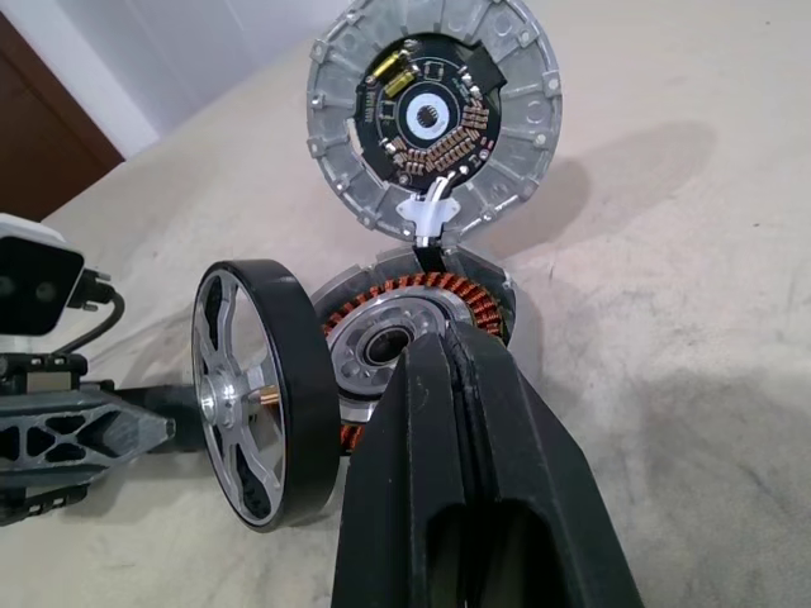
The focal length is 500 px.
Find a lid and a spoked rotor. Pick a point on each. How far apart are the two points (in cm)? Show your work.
Lid: at (435, 104), depth ≈ 16.6 cm
Spoked rotor: at (255, 423), depth ≈ 16.1 cm
Gap in the image plane ≈ 12.0 cm
Depth gap = 16.6 - 16.1 = 0.5 cm
Straight-line distance = √(gap in the image plane² + depth gap²) = √(12.0² + 0.5²) = 12.0 cm
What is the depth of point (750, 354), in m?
0.137
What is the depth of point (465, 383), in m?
0.075
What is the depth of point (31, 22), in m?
0.749
